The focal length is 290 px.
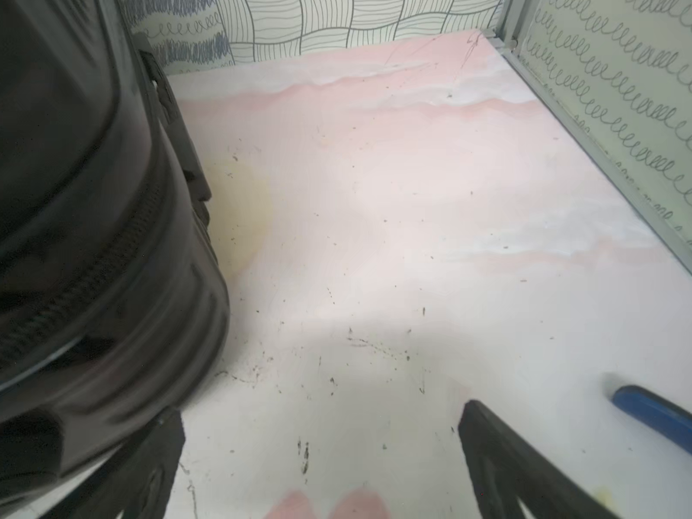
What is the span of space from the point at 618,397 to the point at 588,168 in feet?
0.580

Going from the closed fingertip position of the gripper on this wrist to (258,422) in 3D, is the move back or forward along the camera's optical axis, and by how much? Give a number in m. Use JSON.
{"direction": "forward", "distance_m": 0.065}

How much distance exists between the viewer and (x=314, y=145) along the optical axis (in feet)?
0.947

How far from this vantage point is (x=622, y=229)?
227mm

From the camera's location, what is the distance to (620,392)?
16.5cm

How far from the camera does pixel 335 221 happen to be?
0.776 feet

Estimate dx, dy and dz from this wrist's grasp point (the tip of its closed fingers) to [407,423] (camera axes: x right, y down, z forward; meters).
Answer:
(0.041, 0.032, 0.066)

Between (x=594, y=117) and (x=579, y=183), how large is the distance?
0.449 ft

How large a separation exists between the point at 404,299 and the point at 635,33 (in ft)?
1.057

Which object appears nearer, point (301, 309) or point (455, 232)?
point (301, 309)

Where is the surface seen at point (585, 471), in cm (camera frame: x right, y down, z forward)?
(11.2, 9.4, 15.1)

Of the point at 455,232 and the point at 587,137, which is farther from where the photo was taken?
the point at 587,137

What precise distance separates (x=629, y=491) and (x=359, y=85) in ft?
1.207

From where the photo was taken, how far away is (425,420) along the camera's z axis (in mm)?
162

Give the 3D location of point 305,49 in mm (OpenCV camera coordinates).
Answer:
(-57, -272, 398)

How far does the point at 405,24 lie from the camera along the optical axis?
39.5cm

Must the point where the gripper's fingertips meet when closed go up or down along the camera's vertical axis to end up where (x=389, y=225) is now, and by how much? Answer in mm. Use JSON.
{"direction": "up", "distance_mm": 75}

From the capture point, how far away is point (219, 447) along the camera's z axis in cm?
15.3

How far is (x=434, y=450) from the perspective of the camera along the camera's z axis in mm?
155

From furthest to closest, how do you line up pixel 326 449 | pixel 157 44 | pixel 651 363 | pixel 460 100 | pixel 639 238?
pixel 157 44 > pixel 460 100 > pixel 639 238 > pixel 651 363 > pixel 326 449

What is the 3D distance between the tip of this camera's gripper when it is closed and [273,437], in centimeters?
8.0

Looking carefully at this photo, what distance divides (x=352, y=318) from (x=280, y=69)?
0.338 metres

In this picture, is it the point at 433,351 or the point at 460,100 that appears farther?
the point at 460,100

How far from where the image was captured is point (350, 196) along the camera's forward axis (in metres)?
0.250

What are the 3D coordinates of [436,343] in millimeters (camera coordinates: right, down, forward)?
(54, 47, 184)

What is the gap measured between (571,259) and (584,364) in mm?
69

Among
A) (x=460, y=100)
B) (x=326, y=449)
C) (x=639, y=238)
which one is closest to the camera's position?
(x=326, y=449)
